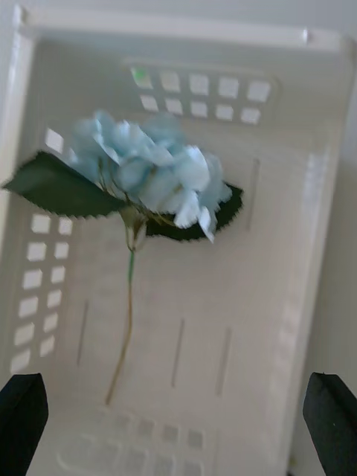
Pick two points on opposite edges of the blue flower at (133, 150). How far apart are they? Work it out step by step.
True span ≈ 14.8 cm
Edges: (78, 122), (228, 198)
Span in pixels = √((228 - 78)² + (198 - 122)²) = 168 px
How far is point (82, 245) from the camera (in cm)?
32.0
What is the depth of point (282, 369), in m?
0.286
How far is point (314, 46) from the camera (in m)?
0.193
